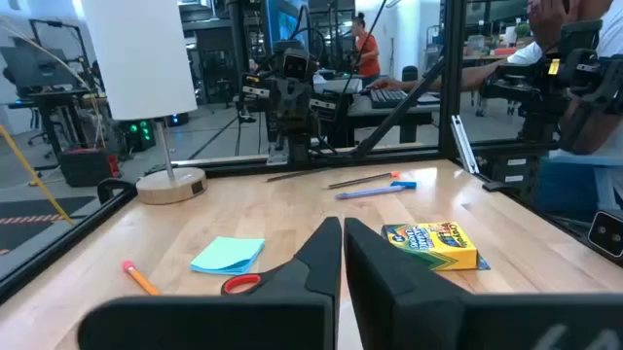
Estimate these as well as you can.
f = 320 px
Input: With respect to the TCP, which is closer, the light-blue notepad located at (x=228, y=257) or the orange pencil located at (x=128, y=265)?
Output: the light-blue notepad
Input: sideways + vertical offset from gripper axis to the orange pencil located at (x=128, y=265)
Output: 0.255 m left; 0.195 m down
